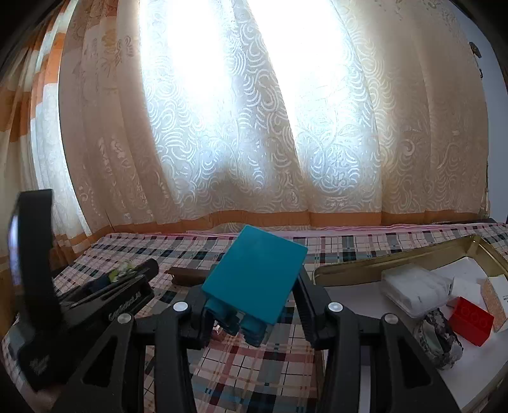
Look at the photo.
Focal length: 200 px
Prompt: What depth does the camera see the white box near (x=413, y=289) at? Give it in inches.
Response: 5 inches

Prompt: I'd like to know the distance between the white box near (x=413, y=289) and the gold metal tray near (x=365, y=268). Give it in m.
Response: 0.06 meters

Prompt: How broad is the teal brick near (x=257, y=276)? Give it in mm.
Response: 31 millimeters

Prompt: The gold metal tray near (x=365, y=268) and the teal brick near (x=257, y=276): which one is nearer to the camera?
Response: The teal brick

